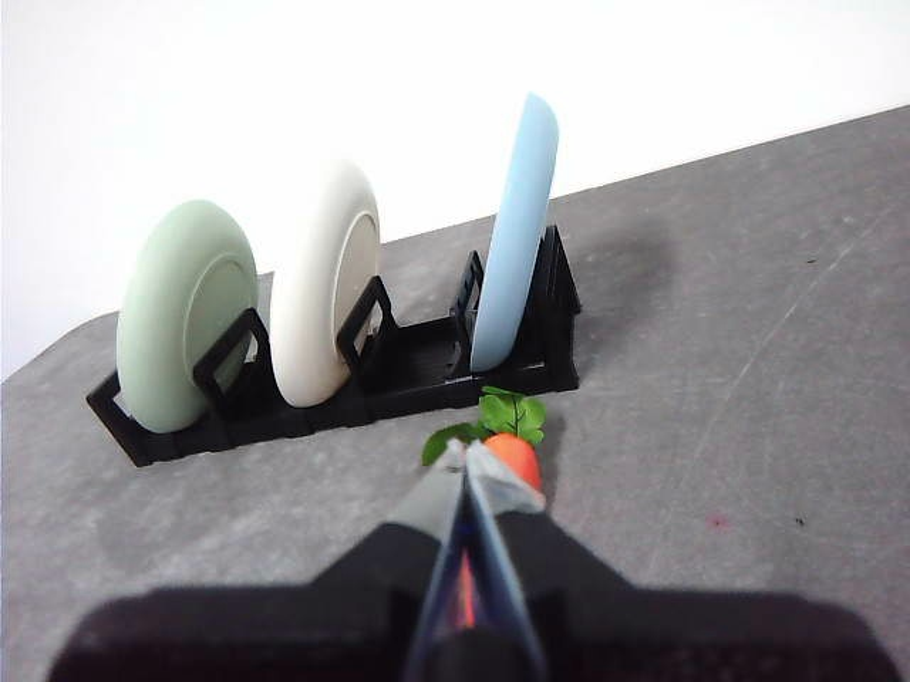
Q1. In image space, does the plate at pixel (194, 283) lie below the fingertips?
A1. No

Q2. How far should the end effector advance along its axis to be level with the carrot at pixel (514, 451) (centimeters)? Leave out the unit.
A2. 19.9

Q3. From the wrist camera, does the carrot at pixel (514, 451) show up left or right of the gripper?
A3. right

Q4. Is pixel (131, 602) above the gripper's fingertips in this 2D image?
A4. No

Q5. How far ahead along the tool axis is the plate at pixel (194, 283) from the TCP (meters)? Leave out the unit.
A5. 0.346

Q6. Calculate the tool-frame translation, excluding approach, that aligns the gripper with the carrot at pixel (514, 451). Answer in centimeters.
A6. right: 2.8, down: 11.8

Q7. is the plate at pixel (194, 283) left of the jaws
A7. Yes

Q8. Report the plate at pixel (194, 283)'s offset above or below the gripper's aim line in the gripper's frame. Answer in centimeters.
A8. down: 6.2

